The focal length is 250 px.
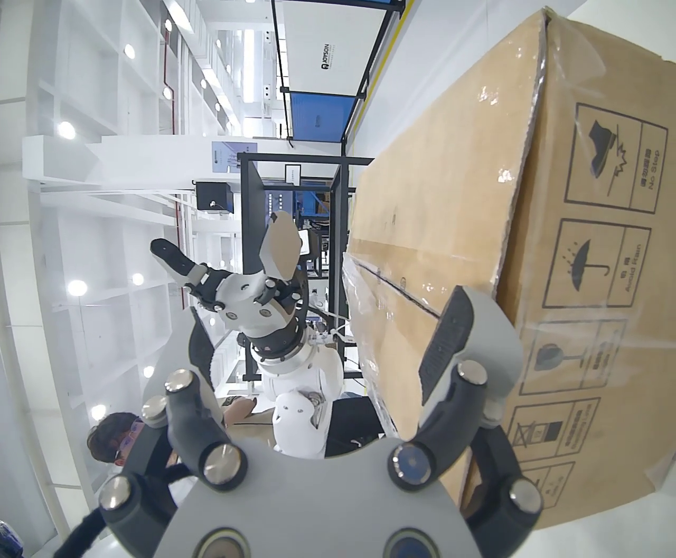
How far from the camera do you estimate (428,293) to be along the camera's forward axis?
148 mm

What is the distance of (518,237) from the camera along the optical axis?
0.296 ft

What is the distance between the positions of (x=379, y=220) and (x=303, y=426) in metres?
0.257

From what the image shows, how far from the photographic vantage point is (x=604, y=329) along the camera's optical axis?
3.85 inches

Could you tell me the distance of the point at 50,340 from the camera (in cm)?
250.5

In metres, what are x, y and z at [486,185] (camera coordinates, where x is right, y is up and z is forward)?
(0.064, 0.038, 0.102)

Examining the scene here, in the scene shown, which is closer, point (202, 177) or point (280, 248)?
point (280, 248)

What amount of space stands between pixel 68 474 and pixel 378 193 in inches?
169.52

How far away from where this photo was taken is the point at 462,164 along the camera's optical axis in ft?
0.387

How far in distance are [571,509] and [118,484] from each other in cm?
21.3

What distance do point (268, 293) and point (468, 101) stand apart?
0.195 meters

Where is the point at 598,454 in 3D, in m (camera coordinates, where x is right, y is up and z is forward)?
(0.136, -0.090, 0.116)

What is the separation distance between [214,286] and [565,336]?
26.5 cm

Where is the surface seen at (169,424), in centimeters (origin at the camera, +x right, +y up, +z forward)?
(-4.3, -3.9, 6.7)

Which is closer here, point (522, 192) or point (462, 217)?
point (522, 192)

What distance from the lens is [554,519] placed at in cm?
12.6

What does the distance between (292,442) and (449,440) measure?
1.023ft

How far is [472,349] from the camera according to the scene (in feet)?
0.254

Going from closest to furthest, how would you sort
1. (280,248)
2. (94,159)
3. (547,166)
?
(547,166) < (280,248) < (94,159)

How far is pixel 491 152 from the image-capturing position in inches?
3.87

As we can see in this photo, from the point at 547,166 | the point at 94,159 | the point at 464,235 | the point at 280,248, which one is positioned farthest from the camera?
the point at 94,159

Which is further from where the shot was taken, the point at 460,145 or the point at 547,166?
the point at 460,145

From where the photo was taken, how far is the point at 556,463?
11.5cm
